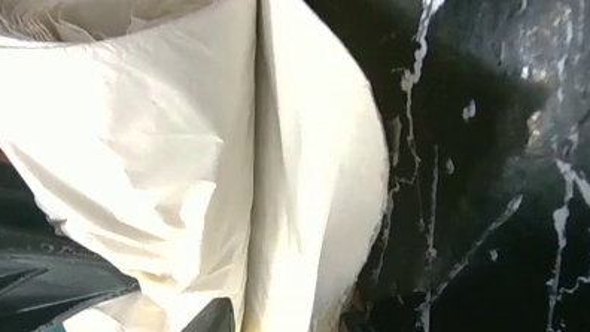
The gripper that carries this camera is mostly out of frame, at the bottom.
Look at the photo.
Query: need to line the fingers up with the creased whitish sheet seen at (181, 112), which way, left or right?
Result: That's left.
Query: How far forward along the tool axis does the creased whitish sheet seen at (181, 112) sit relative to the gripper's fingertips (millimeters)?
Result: That'd be 11 mm.
